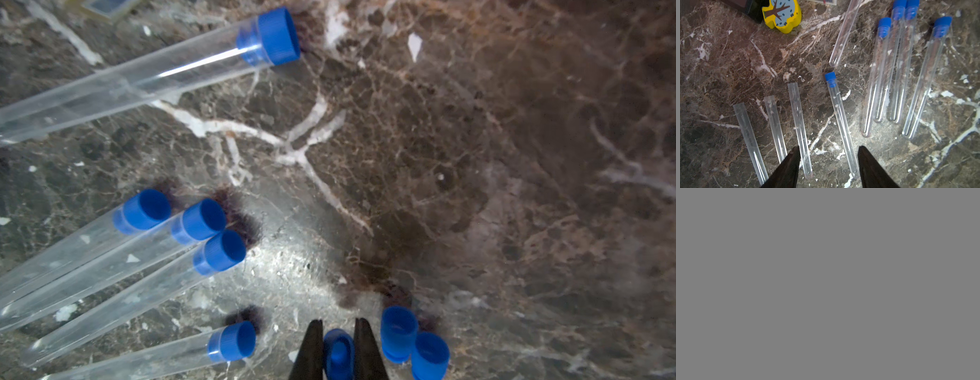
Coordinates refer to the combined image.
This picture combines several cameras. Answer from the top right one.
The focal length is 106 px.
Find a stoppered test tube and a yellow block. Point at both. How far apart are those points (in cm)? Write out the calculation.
Stoppered test tube: at (839, 117), depth ≈ 16.9 cm
Yellow block: at (784, 26), depth ≈ 15.5 cm
Gap in the image plane ≈ 15.2 cm
Depth gap = 16.9 - 15.5 = 1.4 cm
Straight-line distance = √(gap in the image plane² + depth gap²) = √(15.2² + 1.4²) = 15.3 cm
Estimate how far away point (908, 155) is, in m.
0.163
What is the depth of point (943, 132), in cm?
15.6
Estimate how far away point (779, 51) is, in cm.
17.3
